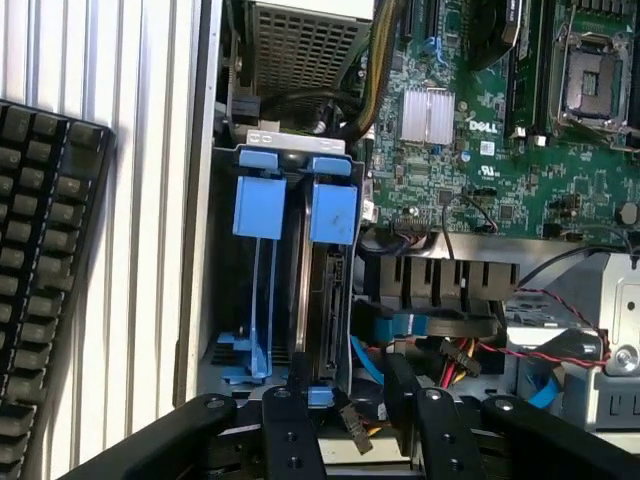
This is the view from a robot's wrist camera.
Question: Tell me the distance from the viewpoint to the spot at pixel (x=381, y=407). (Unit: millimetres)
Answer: Around 205mm.

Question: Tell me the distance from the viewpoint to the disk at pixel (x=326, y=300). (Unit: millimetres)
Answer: Around 188mm.

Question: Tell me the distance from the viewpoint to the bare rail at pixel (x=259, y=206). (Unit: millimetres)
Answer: Around 175mm.

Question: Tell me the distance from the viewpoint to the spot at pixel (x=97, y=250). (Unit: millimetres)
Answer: Around 315mm.

